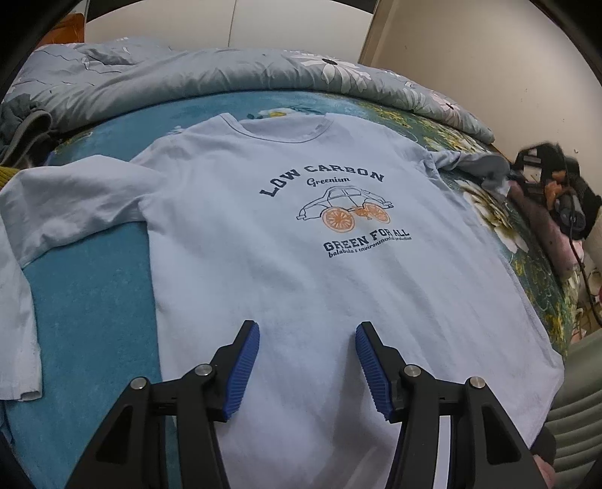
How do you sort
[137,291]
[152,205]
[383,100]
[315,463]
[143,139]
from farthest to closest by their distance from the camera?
1. [383,100]
2. [143,139]
3. [152,205]
4. [137,291]
5. [315,463]

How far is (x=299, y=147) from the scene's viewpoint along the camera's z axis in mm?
238

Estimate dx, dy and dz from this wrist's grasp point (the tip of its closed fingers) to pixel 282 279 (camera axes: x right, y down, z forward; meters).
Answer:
(-0.013, -0.026, 0.005)

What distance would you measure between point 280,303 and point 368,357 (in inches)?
2.25

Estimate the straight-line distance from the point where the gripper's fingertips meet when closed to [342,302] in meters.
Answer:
0.025

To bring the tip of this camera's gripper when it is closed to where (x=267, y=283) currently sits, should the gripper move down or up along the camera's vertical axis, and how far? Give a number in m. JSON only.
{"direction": "up", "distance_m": 0.023}

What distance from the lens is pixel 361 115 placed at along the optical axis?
1.243ft

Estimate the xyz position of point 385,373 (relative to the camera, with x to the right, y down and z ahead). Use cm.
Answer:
(2.9, 4.0, 7.4)

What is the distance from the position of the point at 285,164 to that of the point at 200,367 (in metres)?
0.194

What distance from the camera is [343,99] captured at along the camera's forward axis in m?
0.432

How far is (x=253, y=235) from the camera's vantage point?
151 millimetres

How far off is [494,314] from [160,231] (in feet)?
0.913

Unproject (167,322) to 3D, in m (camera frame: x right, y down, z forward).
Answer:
(-0.076, 0.032, 0.109)

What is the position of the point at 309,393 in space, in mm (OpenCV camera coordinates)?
(2, 63, 101)

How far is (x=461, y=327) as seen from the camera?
0.443 feet

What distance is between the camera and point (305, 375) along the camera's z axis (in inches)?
4.18

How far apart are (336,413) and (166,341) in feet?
0.315

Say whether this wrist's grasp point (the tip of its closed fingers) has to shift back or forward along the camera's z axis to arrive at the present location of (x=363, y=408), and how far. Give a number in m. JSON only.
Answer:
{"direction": "back", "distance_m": 0.032}

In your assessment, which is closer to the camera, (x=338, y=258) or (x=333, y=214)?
(x=338, y=258)

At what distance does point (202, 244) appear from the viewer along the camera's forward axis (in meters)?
0.140

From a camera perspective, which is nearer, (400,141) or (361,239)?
(361,239)

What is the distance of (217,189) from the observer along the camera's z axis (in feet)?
0.567

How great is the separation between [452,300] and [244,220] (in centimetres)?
16.5

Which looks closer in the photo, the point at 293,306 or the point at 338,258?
the point at 293,306

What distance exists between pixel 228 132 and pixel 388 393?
28.6cm

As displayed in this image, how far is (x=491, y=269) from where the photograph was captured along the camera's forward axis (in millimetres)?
184

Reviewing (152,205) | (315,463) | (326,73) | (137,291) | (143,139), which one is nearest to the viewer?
(315,463)
